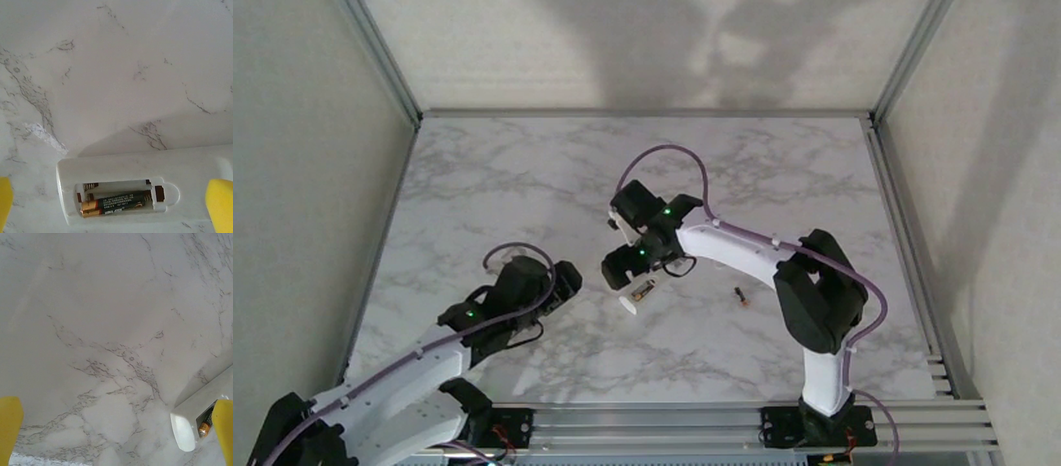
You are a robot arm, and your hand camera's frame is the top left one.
> How far are the tips of the gripper jaws from the slim white remote control @ (186, 172), in inches?
2.5 in.
